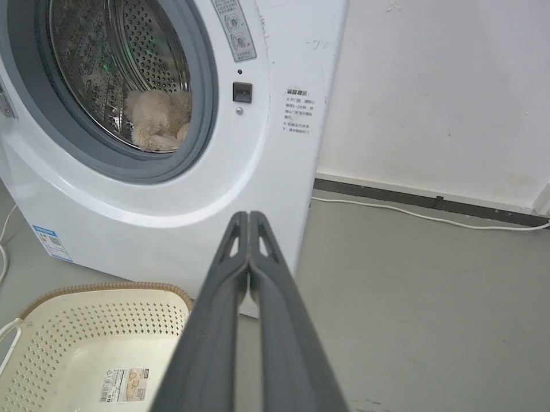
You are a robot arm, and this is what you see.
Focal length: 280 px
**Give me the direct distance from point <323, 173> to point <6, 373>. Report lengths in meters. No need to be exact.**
around 0.93 meters

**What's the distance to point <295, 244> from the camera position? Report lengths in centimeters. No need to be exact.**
around 45 centimeters

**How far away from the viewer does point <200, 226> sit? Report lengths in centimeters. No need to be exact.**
around 47 centimeters

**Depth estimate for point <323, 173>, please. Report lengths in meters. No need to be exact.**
around 0.98 meters

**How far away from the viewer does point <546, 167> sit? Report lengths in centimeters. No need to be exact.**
around 84 centimeters

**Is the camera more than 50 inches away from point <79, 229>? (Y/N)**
N

